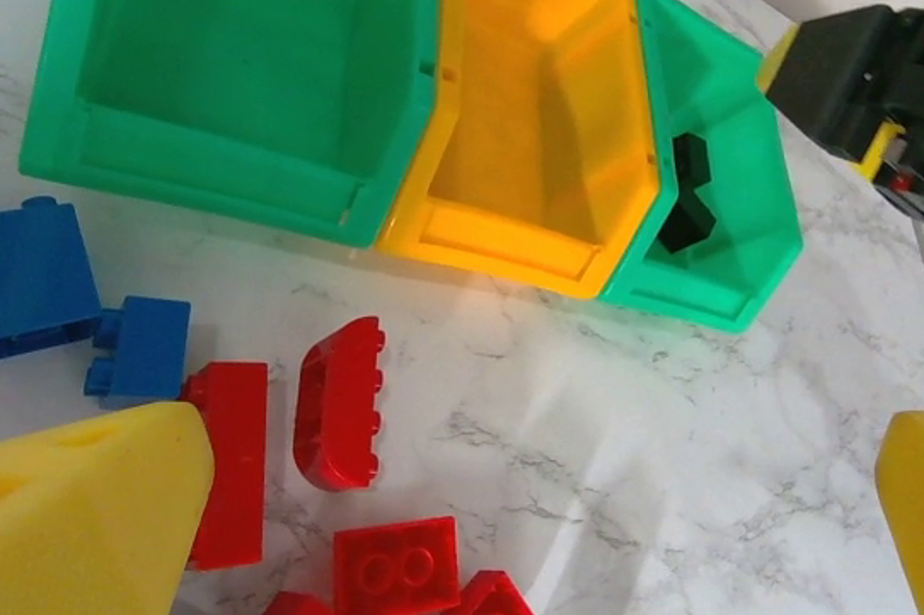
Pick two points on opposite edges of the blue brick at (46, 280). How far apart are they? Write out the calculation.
Physical span ≈ 5.0 cm
Opposite edges: (46, 198), (46, 346)
Apparent span = 346 − 198 = 148 px
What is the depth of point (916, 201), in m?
0.28
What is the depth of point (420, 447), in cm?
28.8
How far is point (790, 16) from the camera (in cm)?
73.7
